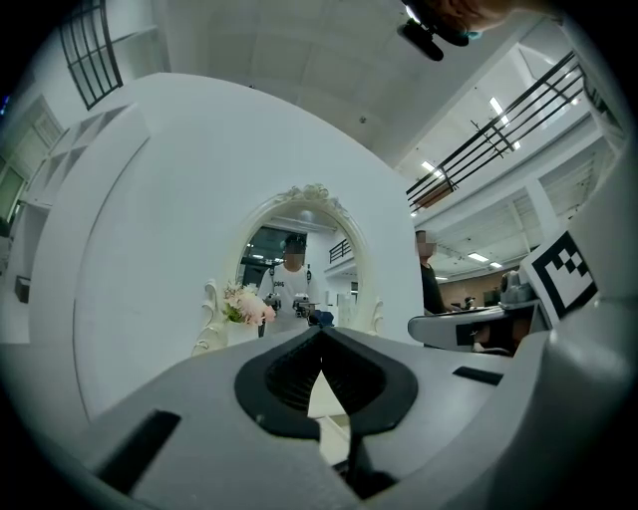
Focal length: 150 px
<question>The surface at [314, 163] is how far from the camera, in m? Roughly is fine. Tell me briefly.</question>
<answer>From the lens, the surface at [314, 163] is about 0.67 m away.</answer>
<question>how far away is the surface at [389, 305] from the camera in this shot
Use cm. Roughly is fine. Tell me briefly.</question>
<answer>The distance from the camera to the surface at [389, 305] is 58 cm.</answer>
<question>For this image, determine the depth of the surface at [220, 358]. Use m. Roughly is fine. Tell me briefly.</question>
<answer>The z-distance from the camera to the surface at [220, 358] is 0.06 m.</answer>
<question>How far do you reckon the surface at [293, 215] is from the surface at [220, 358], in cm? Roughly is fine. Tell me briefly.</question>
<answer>Measured in 3D, the distance from the surface at [293, 215] to the surface at [220, 358] is 55 cm.</answer>
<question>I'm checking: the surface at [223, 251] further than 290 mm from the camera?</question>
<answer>Yes</answer>
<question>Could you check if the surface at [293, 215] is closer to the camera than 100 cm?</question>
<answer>Yes</answer>
